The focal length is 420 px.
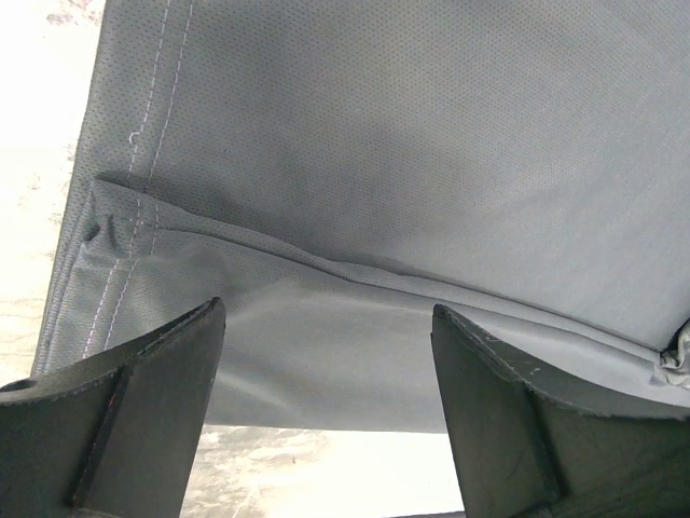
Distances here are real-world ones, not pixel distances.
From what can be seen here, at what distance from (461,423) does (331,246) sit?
0.089m

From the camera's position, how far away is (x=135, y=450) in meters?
0.088

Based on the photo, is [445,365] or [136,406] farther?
[445,365]

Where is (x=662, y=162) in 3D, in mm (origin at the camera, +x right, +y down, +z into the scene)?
(158, -49, 206)

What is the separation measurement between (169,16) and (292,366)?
0.508 ft

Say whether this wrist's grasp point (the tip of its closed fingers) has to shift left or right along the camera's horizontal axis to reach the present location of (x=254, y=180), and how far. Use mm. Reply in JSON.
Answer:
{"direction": "left", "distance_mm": 26}

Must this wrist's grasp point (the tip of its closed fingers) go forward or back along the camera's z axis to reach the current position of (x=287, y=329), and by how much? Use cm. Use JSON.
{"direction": "forward", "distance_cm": 4.7}

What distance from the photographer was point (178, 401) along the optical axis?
0.110 metres

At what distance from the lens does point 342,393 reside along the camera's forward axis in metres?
0.236

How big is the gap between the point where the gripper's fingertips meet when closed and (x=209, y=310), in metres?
0.040

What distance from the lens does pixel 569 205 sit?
204 mm

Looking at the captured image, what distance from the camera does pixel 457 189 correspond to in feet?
0.588

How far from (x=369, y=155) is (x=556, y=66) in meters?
0.080

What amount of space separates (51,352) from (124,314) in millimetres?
33

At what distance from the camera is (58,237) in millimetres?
142

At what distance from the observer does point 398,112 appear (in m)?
0.152

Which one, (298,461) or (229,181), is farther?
(298,461)

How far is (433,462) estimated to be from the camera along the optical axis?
31.7 cm

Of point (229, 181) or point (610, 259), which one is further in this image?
point (610, 259)

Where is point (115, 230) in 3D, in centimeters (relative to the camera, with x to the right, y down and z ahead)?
(-7.7, -1.1, 14.1)

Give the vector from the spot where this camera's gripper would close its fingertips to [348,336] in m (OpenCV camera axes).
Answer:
(0.009, 0.019, 0.061)

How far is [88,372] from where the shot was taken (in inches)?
3.30

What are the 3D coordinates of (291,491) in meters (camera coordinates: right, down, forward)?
(-0.035, 0.154, 0.281)

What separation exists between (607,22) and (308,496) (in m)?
0.313

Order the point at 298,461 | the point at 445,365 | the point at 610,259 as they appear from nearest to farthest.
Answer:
the point at 445,365 → the point at 610,259 → the point at 298,461

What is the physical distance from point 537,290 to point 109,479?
0.720 feet

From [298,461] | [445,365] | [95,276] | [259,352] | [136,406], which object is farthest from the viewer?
[298,461]
